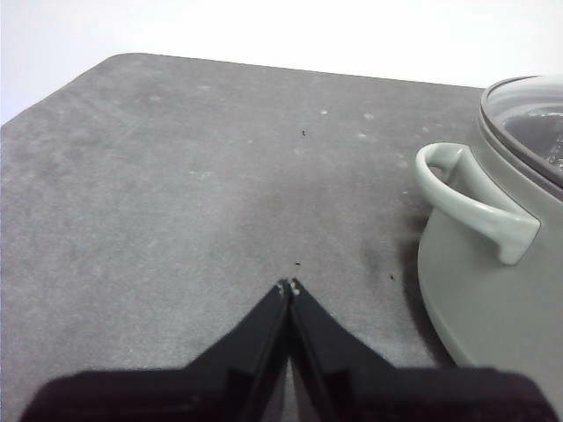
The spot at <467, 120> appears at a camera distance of 577 mm.
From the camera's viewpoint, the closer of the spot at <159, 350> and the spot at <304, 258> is the spot at <159, 350>.
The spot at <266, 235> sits 336 mm from the camera.
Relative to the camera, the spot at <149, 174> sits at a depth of 397 mm.
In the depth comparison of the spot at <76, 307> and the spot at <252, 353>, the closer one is the spot at <252, 353>.
